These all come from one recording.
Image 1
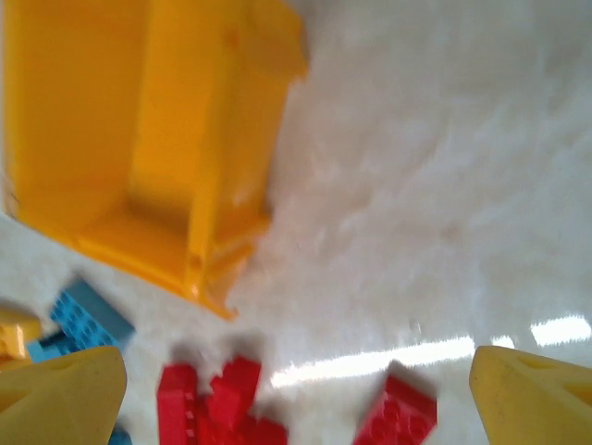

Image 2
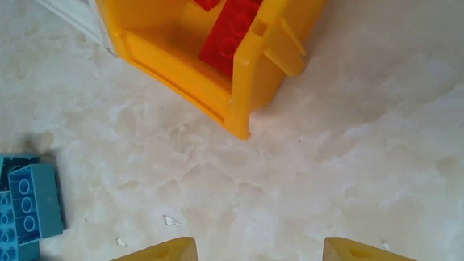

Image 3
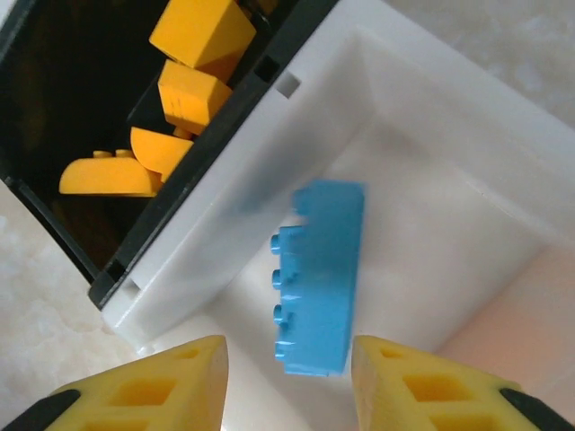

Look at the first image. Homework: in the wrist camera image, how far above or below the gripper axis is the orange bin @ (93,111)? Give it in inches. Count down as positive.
-1.6
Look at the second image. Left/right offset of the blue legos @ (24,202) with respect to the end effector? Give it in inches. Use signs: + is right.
-8.0
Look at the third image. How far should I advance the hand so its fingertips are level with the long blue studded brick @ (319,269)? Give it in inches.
2.3
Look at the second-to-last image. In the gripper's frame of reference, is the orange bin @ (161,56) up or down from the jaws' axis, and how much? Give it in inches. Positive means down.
-1.1
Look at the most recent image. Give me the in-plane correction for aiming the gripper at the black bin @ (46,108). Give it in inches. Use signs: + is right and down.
(-5.0, -1.8)
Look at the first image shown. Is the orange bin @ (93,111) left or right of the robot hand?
left
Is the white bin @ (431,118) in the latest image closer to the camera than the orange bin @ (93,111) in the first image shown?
yes
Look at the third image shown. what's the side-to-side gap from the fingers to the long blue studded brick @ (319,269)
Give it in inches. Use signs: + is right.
0.5
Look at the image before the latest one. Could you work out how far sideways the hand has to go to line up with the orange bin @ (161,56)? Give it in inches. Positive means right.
-2.4
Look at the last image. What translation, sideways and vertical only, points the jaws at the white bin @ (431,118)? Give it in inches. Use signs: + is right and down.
(1.9, -2.0)
